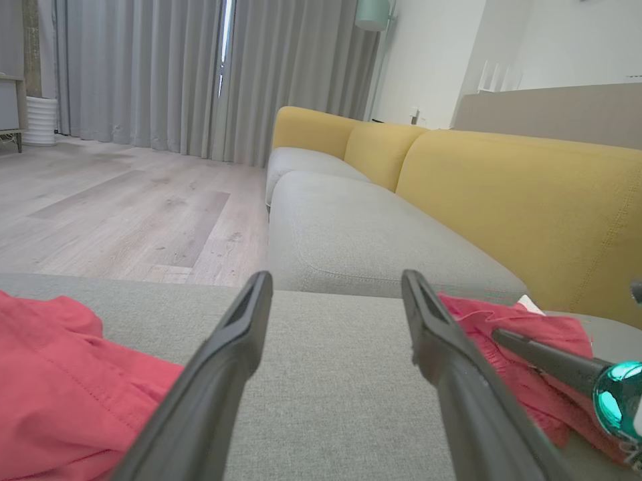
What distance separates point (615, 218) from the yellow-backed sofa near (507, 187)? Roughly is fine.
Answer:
0.31 meters
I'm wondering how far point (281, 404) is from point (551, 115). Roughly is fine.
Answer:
1.39 meters
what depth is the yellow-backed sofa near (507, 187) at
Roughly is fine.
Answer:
0.90 meters
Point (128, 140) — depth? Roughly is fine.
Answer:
3.26 meters
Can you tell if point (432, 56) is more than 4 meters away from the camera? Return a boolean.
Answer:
false
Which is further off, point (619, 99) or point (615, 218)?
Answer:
point (619, 99)
